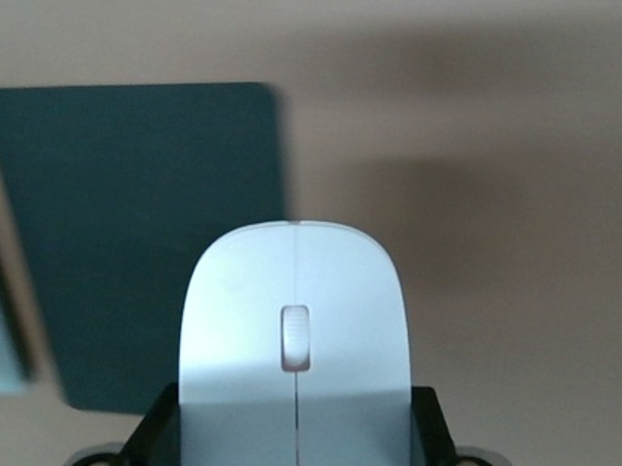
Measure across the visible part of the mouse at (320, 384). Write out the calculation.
Physical size ≈ 5.9 cm
Edges: (179, 384), (409, 384)
Apparent size = 409 − 179 = 230 px
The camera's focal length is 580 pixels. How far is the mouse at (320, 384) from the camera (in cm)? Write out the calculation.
Depth = focal length × physical size ÷ apparent size = 580 × 5.9 ÷ 230 = 14.9 cm
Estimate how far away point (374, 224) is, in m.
0.282
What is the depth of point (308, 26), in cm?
25.1
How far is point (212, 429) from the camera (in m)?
0.146
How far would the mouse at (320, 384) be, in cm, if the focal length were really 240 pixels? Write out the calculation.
Depth = focal length × physical size ÷ apparent size = 240 × 5.9 ÷ 230 = 6.2 cm
